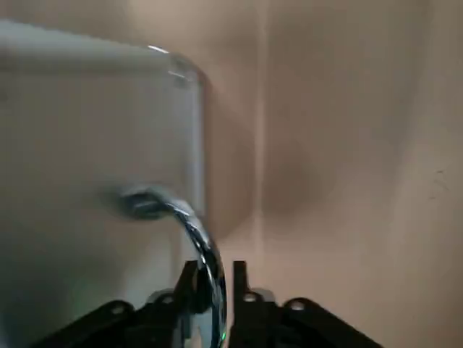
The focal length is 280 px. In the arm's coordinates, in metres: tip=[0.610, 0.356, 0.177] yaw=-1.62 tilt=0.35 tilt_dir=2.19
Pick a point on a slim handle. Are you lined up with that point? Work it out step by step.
Slim handle: pixel (145, 202)
Where the gripper would land: (221, 265)
Offset right in the image ~ -0.092 m
Offset up in the image ~ -0.001 m
Image right, in the arm's axes = (cos(yaw), sin(yaw)) = (cos(-1.62), sin(-1.62)) = (-0.049, -0.999)
Image up, in the arm's axes = (-sin(yaw), cos(yaw)) = (0.999, -0.049)
Move = offset right * image right + offset up * image up = -0.092 * (-0.049, -0.999) + (-0.001) * (0.999, -0.049) = (0.004, 0.092) m
Target = tip + move = (0.610, 0.356) + (0.004, 0.092) = (0.614, 0.448) m
Length of the move = sqrt(0.004**2 + 0.092**2) = 0.092 m
Lined up (within 0.02 m)? 0.092 >= 0.02, so no
